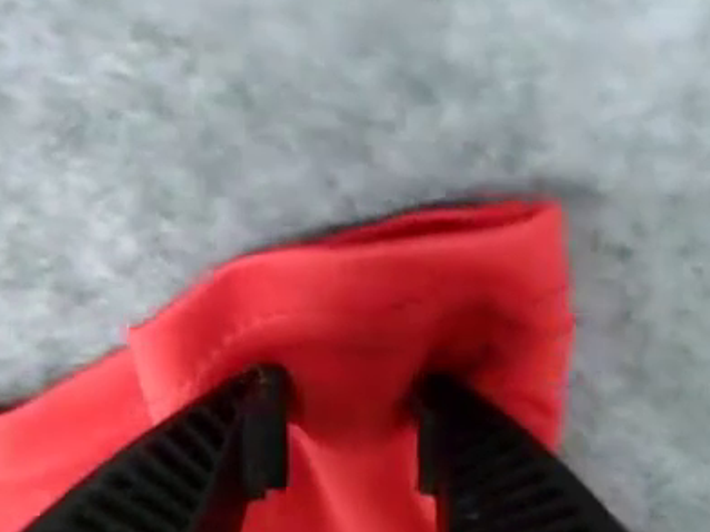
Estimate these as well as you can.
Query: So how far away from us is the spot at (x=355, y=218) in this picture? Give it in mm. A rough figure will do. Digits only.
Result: 110
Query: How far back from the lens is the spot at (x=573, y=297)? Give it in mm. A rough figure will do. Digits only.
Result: 112
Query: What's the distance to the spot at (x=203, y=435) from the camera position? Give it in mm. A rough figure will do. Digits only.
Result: 113
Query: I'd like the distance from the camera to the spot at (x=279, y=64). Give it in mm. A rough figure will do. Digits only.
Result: 97
